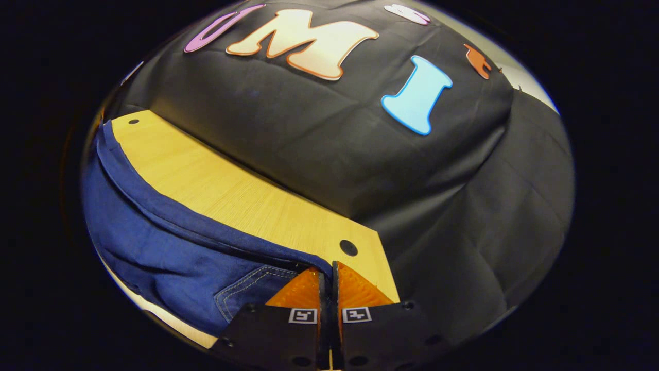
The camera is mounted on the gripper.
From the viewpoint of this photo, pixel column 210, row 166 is 0.343 meters away.
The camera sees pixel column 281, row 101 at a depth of 0.330 meters.
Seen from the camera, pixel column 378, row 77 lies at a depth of 0.324 meters.
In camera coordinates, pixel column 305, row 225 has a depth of 0.384 meters.
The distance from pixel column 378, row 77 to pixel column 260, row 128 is 0.341 meters.
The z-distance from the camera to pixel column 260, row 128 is 0.359 meters.
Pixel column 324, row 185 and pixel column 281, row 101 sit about 0.280 meters from each other.
